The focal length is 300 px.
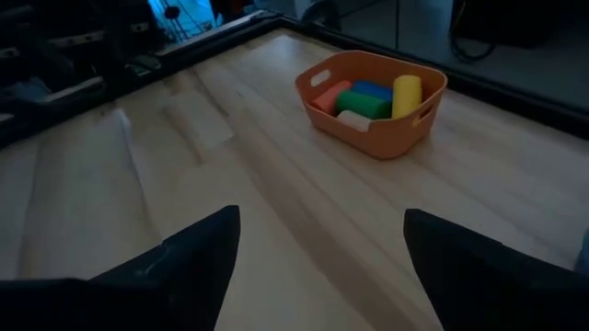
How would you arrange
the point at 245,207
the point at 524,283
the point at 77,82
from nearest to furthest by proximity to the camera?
1. the point at 524,283
2. the point at 245,207
3. the point at 77,82

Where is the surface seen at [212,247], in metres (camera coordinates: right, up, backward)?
(-0.023, -0.022, -0.081)

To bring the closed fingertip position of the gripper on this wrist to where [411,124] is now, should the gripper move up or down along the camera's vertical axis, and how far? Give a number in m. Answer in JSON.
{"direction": "up", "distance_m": 0.060}

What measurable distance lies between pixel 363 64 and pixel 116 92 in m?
0.491

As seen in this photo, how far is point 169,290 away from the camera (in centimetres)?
6.0

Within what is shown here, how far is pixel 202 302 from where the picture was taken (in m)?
0.076

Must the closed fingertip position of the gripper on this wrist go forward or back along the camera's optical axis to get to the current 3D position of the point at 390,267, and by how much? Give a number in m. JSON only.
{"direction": "forward", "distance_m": 0.122}

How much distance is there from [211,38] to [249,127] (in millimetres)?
371

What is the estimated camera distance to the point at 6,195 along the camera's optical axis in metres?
0.416

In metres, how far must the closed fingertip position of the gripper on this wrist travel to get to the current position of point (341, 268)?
0.145

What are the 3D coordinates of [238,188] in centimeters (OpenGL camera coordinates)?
(-6.5, -2.2, -33.0)

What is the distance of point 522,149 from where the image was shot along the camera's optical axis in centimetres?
28.7

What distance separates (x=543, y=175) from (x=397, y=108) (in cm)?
14.1

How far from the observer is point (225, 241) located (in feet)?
0.299

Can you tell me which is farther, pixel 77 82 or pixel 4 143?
pixel 77 82

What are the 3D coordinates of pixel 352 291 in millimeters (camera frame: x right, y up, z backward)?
(41, -93, -224)

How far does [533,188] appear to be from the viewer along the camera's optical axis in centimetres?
25.5

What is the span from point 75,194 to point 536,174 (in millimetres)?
517

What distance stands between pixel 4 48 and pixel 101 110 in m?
0.233

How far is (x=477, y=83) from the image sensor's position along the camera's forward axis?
1.158ft

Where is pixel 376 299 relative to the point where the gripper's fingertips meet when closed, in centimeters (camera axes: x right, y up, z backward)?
(4.7, -7.7, -10.7)

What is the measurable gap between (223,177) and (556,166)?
0.329 meters

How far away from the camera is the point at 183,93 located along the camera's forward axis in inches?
21.23

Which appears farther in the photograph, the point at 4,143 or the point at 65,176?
the point at 4,143

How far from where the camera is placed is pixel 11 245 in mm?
338

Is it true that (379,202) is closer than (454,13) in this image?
Yes

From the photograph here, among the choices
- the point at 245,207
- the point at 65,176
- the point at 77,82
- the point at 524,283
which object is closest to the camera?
the point at 524,283
